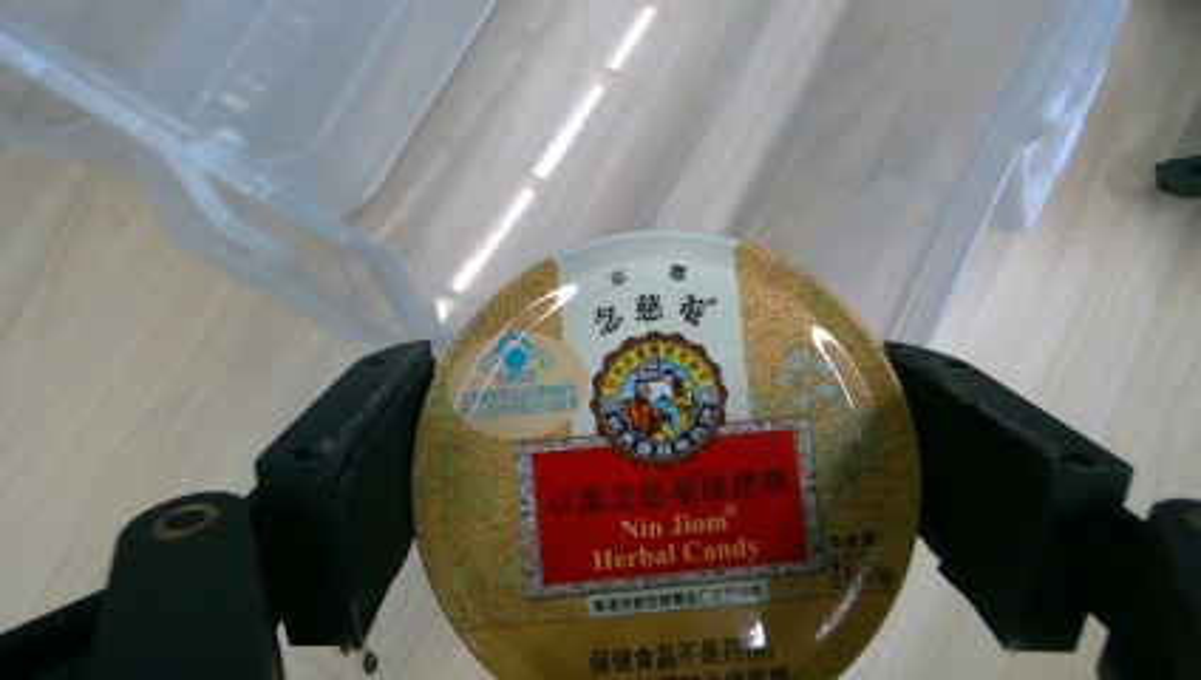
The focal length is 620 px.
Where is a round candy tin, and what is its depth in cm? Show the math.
Location: (664, 468)
Edges: (417, 456), (916, 456)
Size in the image = 916 - 417 = 499 px
True size: about 6.4 cm
Depth = focal length * true size / size in the image = 620 * 6.4 / 499 = 8.0 cm
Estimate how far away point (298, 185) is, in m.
0.25
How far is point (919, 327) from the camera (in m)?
0.24
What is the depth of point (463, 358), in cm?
8.0
